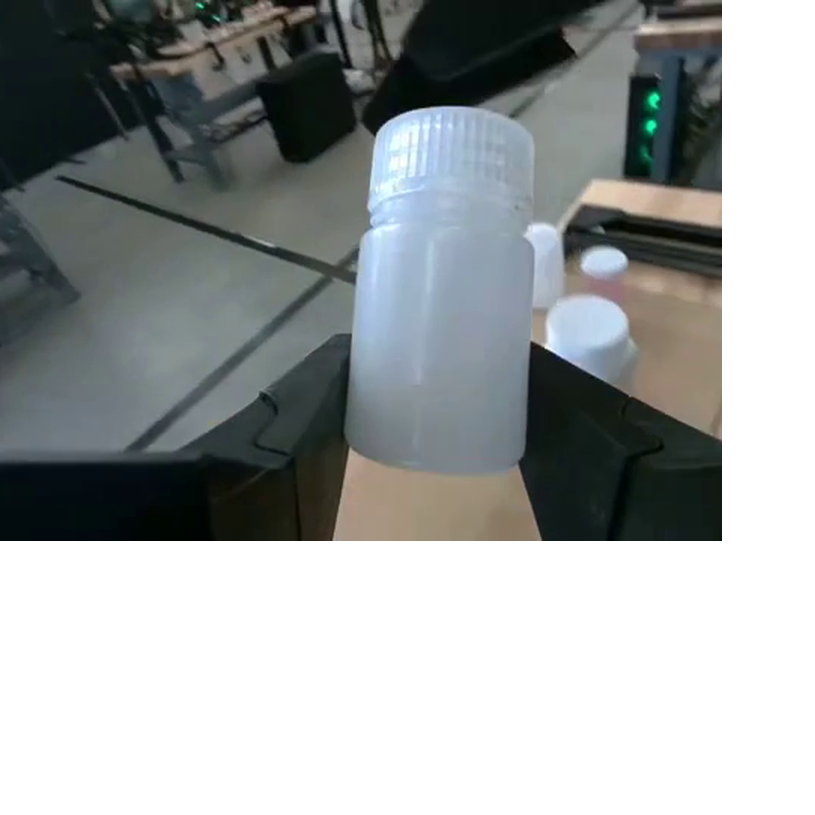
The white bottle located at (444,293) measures 33 mm across.
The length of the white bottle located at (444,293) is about 64 mm.
